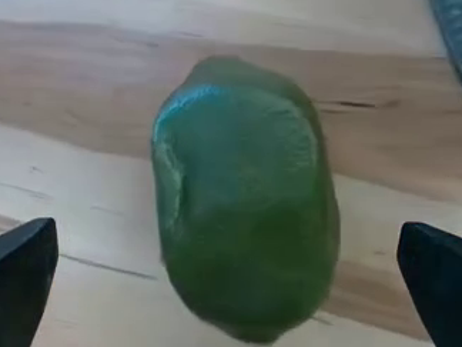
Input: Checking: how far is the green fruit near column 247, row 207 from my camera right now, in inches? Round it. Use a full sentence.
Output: From the lens, the green fruit near column 247, row 207 is about 4 inches away.
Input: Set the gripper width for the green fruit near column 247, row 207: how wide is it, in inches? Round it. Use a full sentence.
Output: Side to side, the width of the green fruit near column 247, row 207 is about 2 inches.
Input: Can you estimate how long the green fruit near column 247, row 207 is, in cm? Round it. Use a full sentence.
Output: The actual length of the green fruit near column 247, row 207 is close to 9 centimeters.
